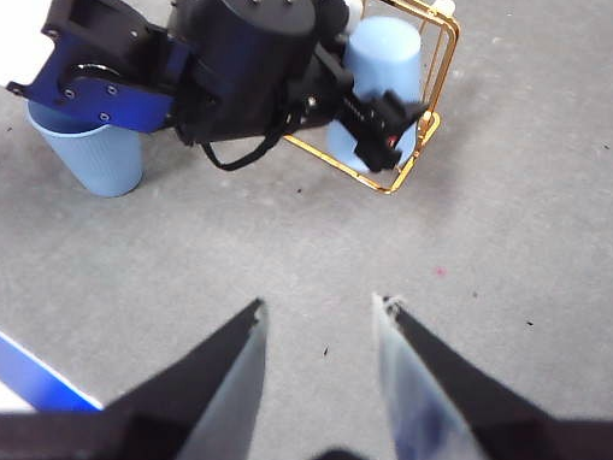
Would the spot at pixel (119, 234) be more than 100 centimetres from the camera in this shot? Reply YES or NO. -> NO
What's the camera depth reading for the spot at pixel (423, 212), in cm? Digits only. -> 53.3
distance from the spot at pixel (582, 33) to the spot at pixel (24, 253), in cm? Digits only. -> 68.1
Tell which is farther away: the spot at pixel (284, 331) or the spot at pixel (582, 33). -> spot at pixel (582, 33)
